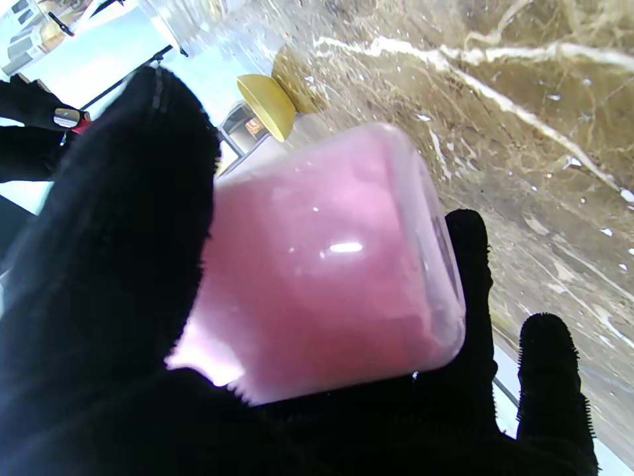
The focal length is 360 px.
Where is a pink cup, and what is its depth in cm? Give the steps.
Position in the image: (324, 265)
Endpoints: (280, 157), (328, 390)
Size in pixels = √((328 - 280)² + (390 - 157)²) = 238 px
True size ≈ 6.1 cm
Distance = focal length × true size / size in pixels = 360 × 6.1 / 238 = 9.2 cm
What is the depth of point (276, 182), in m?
0.088
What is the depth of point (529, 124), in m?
0.150
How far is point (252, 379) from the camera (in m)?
0.095
